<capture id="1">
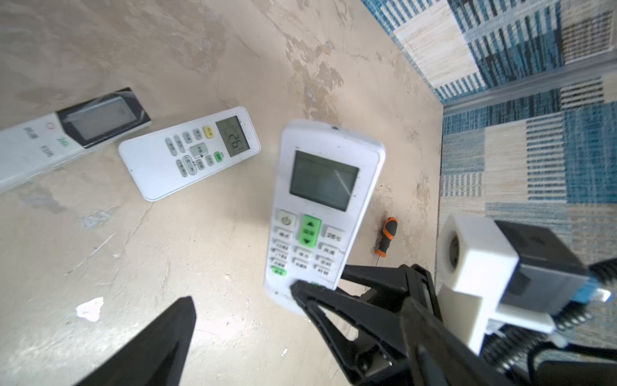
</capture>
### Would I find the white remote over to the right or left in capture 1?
Left.

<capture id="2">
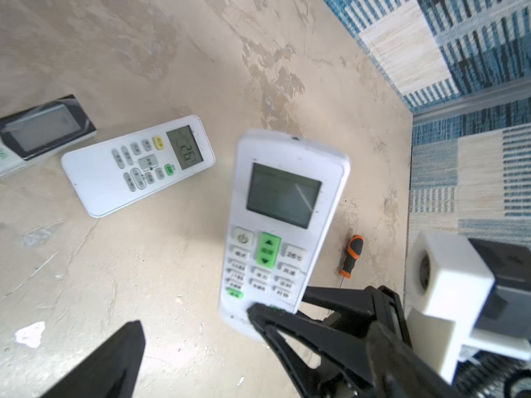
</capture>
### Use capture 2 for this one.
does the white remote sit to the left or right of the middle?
Left.

